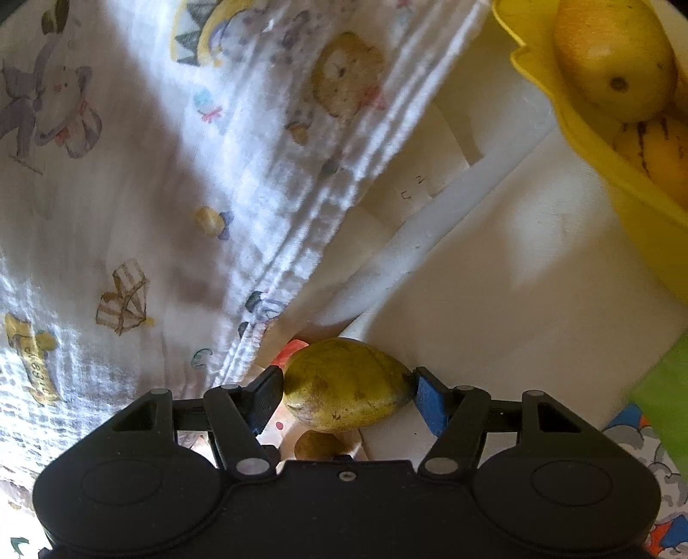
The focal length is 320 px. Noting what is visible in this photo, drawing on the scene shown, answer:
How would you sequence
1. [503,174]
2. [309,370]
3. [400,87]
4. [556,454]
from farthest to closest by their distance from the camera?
1. [503,174]
2. [309,370]
3. [400,87]
4. [556,454]

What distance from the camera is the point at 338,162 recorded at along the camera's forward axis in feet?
0.361

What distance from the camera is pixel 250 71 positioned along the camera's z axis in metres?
0.075

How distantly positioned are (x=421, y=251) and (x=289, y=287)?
8.8cm

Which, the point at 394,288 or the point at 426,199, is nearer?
the point at 426,199

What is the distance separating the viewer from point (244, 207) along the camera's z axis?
4.44 inches

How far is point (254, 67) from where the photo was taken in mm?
75

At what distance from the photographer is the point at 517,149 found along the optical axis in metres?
0.158

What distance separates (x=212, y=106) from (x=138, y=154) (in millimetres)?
34

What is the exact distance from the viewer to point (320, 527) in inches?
1.63

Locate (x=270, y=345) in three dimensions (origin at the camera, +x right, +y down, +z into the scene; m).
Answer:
(-0.045, 0.029, 0.185)

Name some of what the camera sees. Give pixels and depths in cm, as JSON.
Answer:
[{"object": "small brown fruit", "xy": [316, 445], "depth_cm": 17.0}, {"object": "yellow bowl", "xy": [580, 142], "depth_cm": 5.0}, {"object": "yellow-green pear-like fruit", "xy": [344, 387], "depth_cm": 12.7}, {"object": "white slab", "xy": [494, 280], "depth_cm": 15.7}]

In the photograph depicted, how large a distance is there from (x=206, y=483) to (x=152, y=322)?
10.7cm

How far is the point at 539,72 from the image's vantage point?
0.069m

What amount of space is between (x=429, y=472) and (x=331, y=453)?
128 millimetres

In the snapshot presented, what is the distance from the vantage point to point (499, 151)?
160 mm

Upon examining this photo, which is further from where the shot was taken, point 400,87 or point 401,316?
point 401,316

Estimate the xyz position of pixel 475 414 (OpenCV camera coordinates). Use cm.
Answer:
(3.4, 3.1, 7.7)
